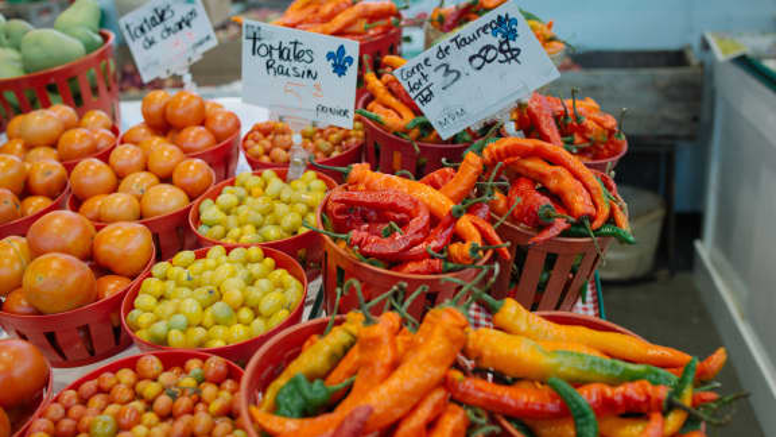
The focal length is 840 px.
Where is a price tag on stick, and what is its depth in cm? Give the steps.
Location: (299, 73)
Edges: (243, 49), (354, 97)
Size in the image = √((354 - 243)² + (97 - 49)²) = 121 px
Physical size ≈ 12.6 cm
Distance = focal length · physical size / size in the image = 840 · 12.6 / 121 = 87.5 cm
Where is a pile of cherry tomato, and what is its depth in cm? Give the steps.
Location: (311, 140)
Edges: (243, 143), (363, 138)
Size in the image = √((363 - 243)² + (143 - 138)²) = 120 px
Physical size ≈ 13.8 cm
Distance = focal length · physical size / size in the image = 840 · 13.8 / 120 = 96.6 cm
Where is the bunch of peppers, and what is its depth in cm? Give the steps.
Location: (414, 220)
Edges: (309, 225), (489, 223)
Size in the image = √((489 - 309)² + (225 - 223)²) = 180 px
Physical size ≈ 15.4 cm
Distance = focal length · physical size / size in the image = 840 · 15.4 / 180 = 71.9 cm
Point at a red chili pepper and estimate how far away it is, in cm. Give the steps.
Location: (551, 399)
Edges: (451, 394), (664, 399)
Size in the image = √((664 - 451)² + (399 - 394)²) = 213 px
Physical size ≈ 14.4 cm
Distance = focal length · physical size / size in the image = 840 · 14.4 / 213 = 56.8 cm
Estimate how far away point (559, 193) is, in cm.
73.9
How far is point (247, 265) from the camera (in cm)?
76.4
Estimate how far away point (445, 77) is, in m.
0.790
